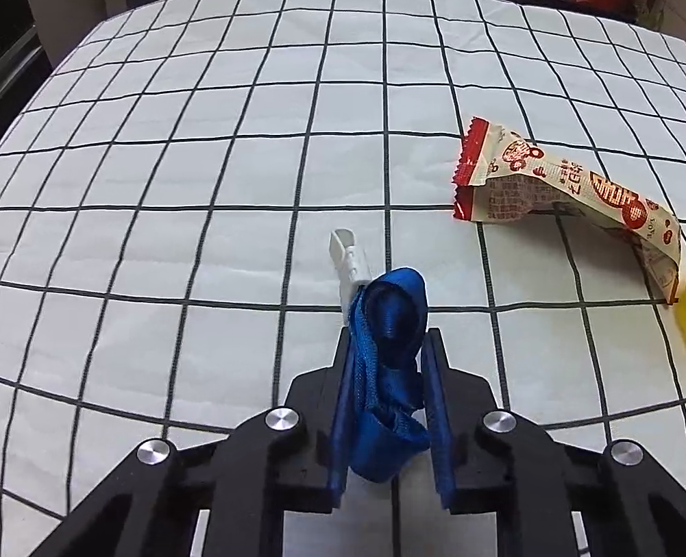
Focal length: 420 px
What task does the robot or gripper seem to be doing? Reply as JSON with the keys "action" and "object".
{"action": "gripping", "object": "folded blue fabric with a white plastic end"}
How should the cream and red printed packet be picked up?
Gently, by one crimped end
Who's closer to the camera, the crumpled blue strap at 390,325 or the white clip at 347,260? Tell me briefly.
The crumpled blue strap is the nearer one.
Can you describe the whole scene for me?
A black two-fingered gripper holds a folded piece of shiny blue fabric with a white plastic piece at its end. Below it is a white surface with a black grid pattern, and a cream and red printed wrapper lies to the right. Part of something yellow shows at the right edge.
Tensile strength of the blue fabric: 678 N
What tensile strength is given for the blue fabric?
The blue fabric's tensile strength is given as 678 N.
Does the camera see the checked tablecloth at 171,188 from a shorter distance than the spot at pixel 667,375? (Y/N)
N
